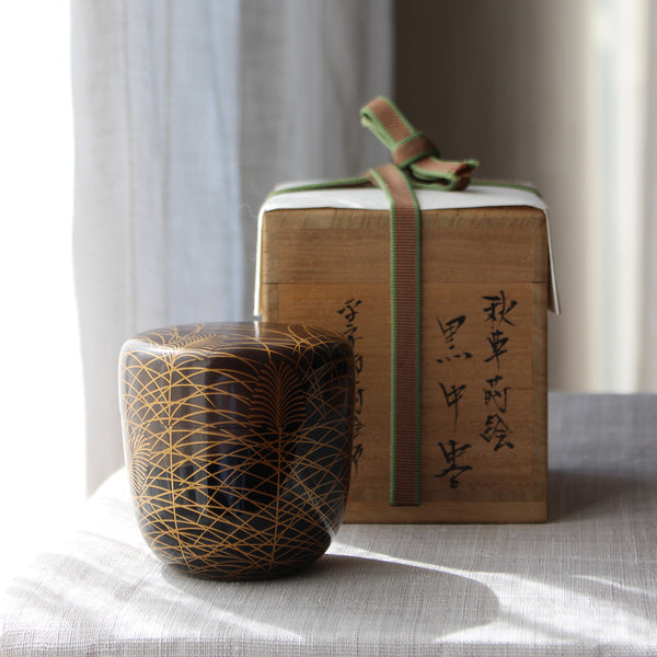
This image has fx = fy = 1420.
How much distance separates the camera from the point at (404, 308)?
Roughly 462 millimetres.
How far back from the lens is the wooden storage box near (453, 341)?
Roughly 465 millimetres.
What is the distance between the camera and the black lacquer tea container near (238, 445)?
Roughly 398 millimetres.
What depth would a depth sensor at the camera report for the point at (269, 484)?
Roughly 402 millimetres.
Tell me the distance from the camera to the point at (449, 482).
Roughly 470 millimetres.
Is distance camera to the point at (184, 521) smaller than 900 millimetres?
Yes.
